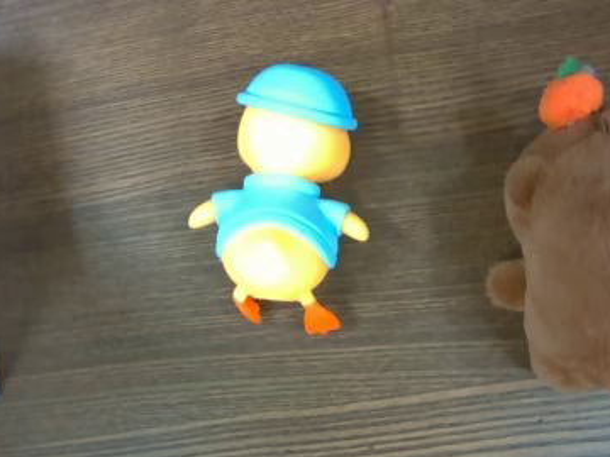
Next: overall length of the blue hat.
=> 42mm
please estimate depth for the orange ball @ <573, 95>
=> 213mm
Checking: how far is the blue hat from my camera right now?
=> 229mm
